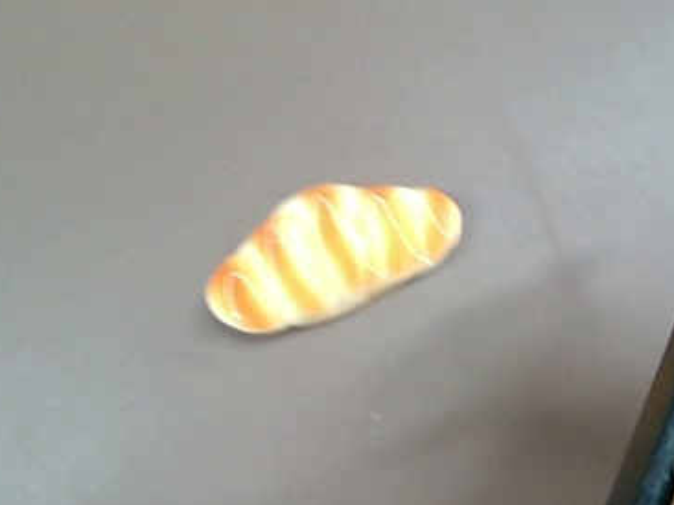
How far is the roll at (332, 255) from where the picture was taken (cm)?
Approximately 35.8 cm.
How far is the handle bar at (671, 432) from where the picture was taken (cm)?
Approximately 12.4 cm.
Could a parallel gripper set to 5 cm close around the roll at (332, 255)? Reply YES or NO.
NO.
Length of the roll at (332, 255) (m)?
close to 0.133 m
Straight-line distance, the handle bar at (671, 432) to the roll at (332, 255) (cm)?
It's about 25.7 cm.
